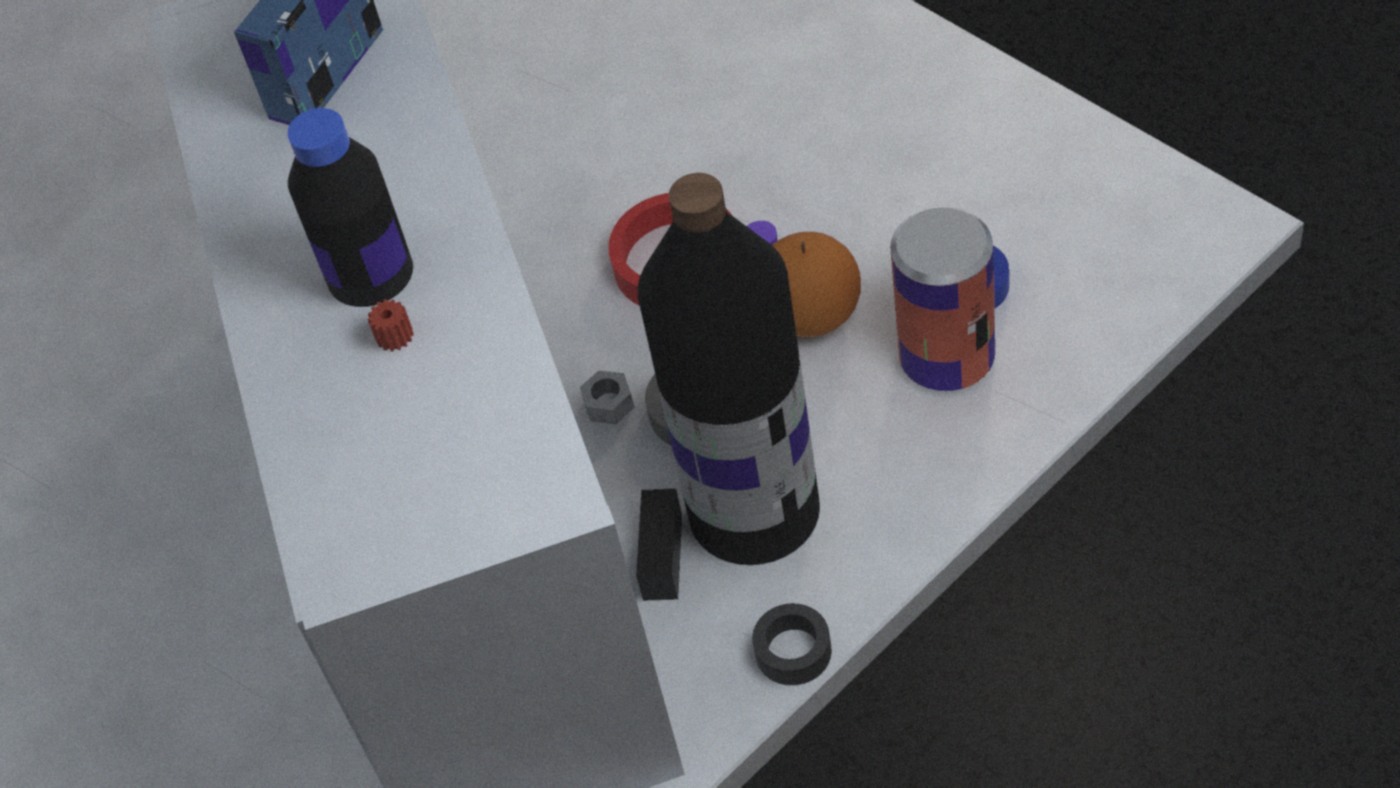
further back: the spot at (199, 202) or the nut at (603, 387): nut at (603, 387)
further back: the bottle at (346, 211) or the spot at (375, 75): spot at (375, 75)
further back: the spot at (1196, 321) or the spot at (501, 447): spot at (1196, 321)
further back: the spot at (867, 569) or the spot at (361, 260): spot at (867, 569)
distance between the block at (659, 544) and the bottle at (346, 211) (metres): 0.3
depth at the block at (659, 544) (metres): 1.4
